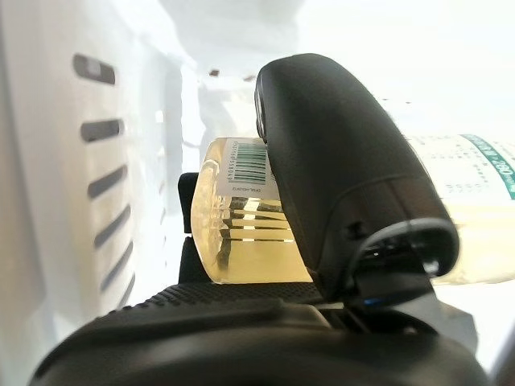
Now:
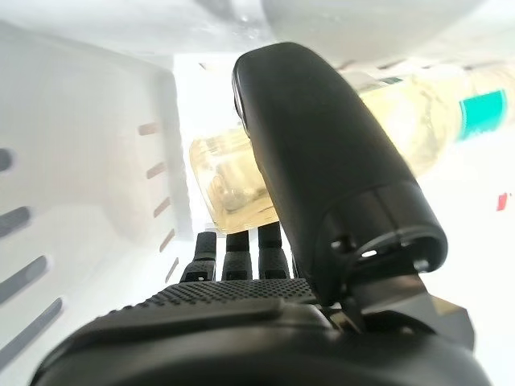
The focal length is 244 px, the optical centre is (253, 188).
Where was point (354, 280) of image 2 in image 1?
on the gripper
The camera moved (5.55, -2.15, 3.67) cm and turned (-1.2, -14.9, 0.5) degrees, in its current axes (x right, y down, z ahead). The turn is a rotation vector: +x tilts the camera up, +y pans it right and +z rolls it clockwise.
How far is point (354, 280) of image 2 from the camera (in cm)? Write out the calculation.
In image 1: it moves with the camera, so can't triangulate
Estimated depth: about 5.0 cm
